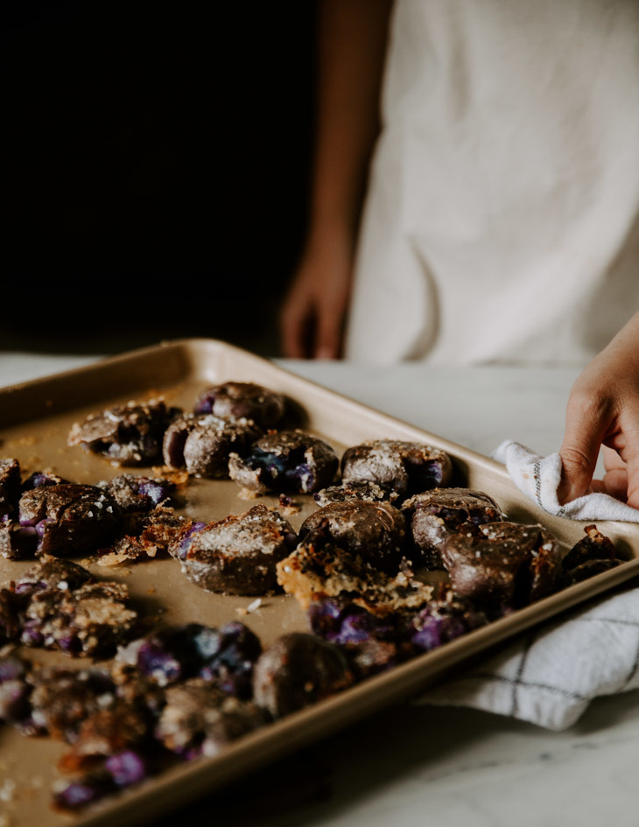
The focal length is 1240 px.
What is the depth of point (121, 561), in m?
0.581
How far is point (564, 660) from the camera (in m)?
0.502
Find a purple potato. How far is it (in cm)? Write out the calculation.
Pixel: (238, 552)
Opposite edges: (182, 570), (295, 535)
Apparent span = √((295 - 182)² + (570 - 535)²) = 118 px
Actual span ≈ 5.3 cm
Distance = focal length × actual span / apparent span = 1240 × 5.3 / 118 = 55.7 cm
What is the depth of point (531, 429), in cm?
75.9
